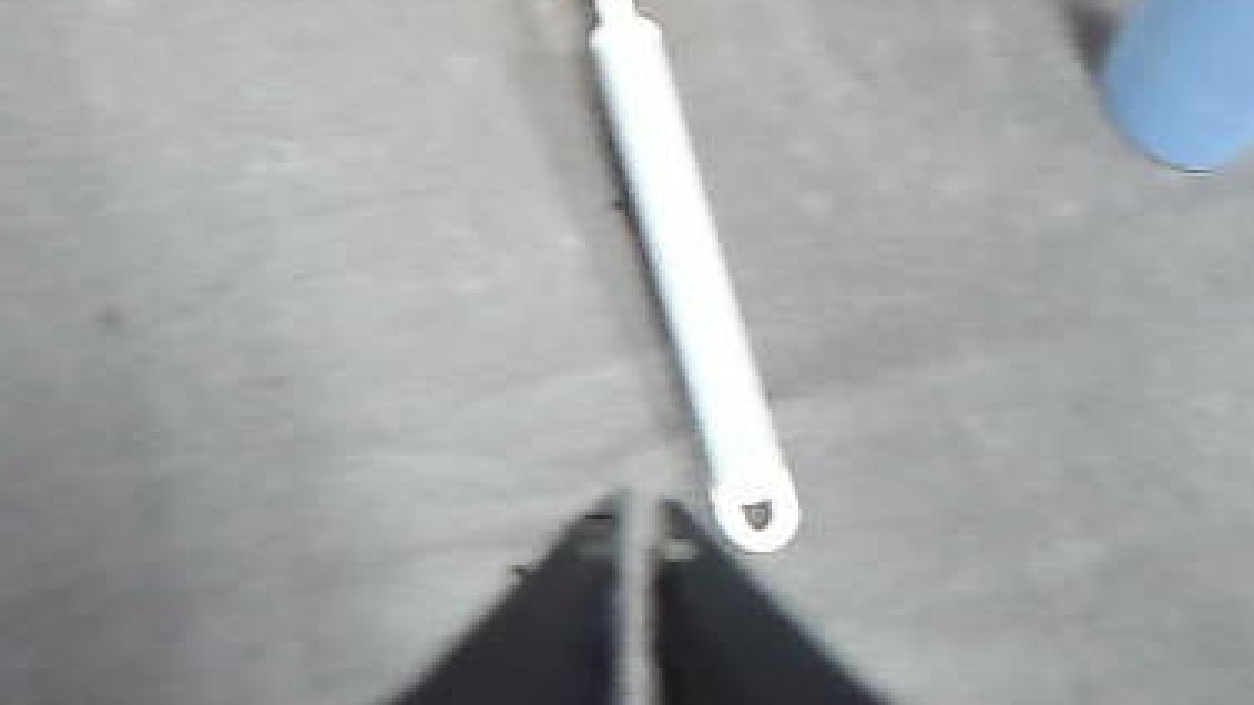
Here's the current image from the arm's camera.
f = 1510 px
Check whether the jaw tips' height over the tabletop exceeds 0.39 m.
Nope.
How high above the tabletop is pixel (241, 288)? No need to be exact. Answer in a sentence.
Measured up from the tabletop, pixel (241, 288) is at 0.00 m.
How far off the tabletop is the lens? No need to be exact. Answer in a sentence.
The lens's height over the tabletop is 0.36 m.
